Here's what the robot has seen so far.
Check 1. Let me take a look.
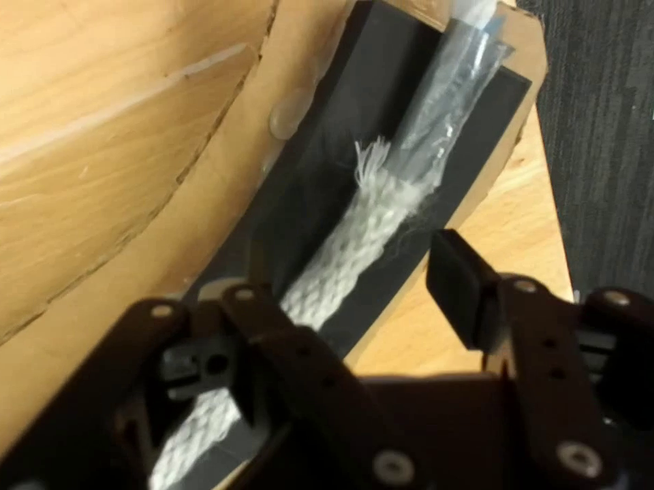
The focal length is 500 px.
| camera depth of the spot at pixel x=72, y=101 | 8 inches |
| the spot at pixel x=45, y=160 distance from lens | 8 inches |
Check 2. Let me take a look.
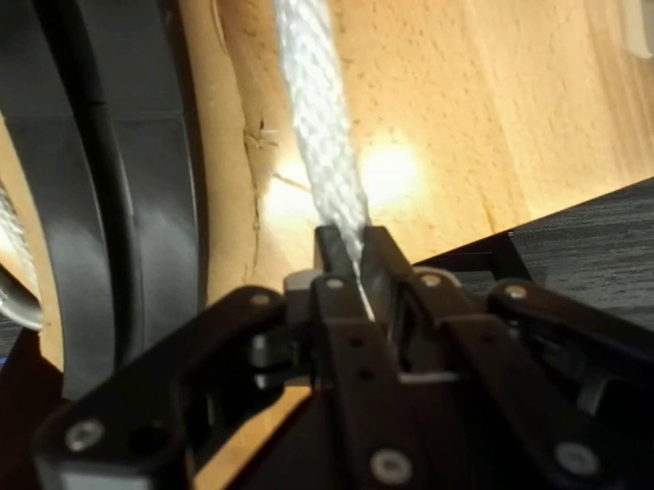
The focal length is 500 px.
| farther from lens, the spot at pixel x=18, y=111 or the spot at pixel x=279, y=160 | the spot at pixel x=279, y=160 |
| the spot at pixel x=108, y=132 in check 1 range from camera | 8 inches |
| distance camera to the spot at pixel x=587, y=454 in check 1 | 3 inches |
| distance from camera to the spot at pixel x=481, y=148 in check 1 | 7 inches |
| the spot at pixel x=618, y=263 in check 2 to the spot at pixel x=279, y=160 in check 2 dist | 47 inches |
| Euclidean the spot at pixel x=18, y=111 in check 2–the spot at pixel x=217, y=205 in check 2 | 3 inches |
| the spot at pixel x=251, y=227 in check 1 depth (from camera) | 7 inches |
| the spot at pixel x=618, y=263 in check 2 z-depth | 48 inches |
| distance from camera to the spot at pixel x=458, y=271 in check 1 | 6 inches |
